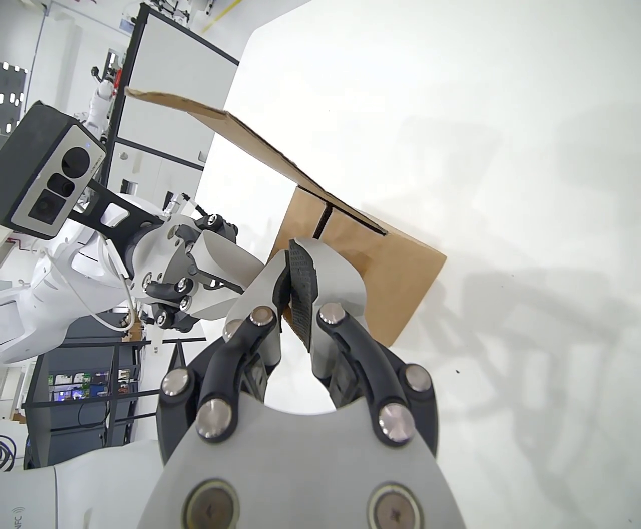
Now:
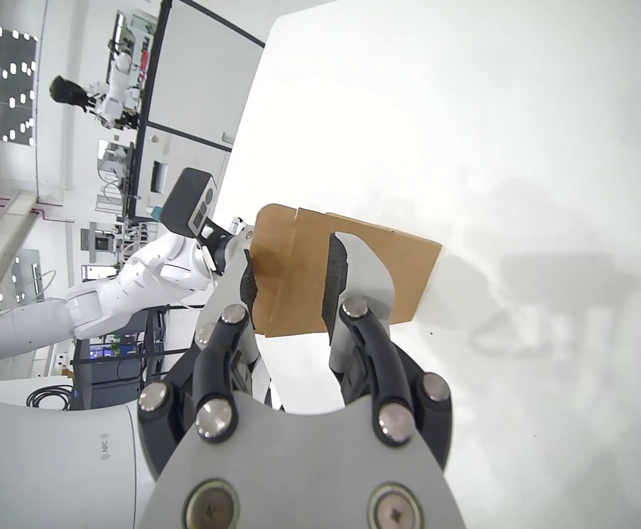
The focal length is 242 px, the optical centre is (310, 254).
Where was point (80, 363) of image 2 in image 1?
[34, 407]
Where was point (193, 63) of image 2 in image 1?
[167, 80]
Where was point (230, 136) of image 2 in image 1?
[204, 155]
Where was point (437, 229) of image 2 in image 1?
[448, 221]
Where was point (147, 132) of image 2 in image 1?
[116, 149]
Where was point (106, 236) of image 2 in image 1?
hidden
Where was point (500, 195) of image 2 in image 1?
[534, 163]
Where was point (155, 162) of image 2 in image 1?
[124, 180]
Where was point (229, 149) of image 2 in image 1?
[202, 167]
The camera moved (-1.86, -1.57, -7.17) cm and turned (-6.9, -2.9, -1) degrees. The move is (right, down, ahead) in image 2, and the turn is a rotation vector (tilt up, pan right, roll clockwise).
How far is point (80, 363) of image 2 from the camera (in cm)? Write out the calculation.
In image 1: (34, 407)
Lens distortion: too large to triangulate
Estimated depth ≈ 110.1 cm
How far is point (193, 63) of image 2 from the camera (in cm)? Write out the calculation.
In image 1: (167, 80)
Lens distortion: too large to triangulate
Estimated depth ≈ 70.5 cm
